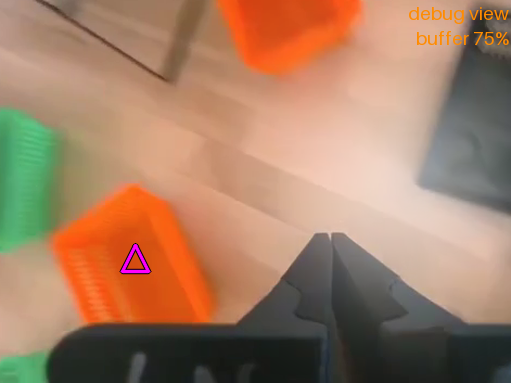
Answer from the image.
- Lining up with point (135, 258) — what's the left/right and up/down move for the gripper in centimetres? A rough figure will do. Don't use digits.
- Nineteen centimetres left, sixteen centimetres down
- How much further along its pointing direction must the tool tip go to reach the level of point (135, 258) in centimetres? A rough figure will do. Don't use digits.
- Twenty-three centimetres
